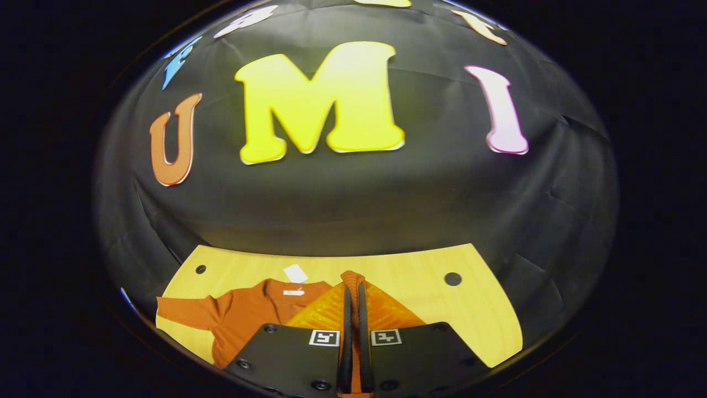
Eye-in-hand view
Q: Tell me how far into the scene the sleeve located at [353, 279] sits, measured from the camera. Answer in centimeters.
A: 13.7 cm
Q: Camera-to-table located at [409, 276] range? Answer in centimeters.
A: 44.8 cm
Q: quick q: the surface at [273, 261] farther from cam than the surface at [308, 76]?
A: yes
Q: The surface at [280, 172] and the surface at [442, 214]: how much farther off is the second one? Answer in centimeters.
A: 7.4 cm
Q: Can you tell how far the white tag located at [295, 272] is from the camera? Answer in centimeters.
A: 47.7 cm
Q: How far does the surface at [236, 93] lie from the point of view of this shot? Answer in centimeters.
A: 29.1 cm
Q: Is the surface at [244, 181] nearer the camera than the surface at [303, 271] is?
A: yes
Q: I'm wondering how far the white tag located at [295, 272] is from the surface at [236, 93]. Answer in centimeters.
A: 60.4 cm
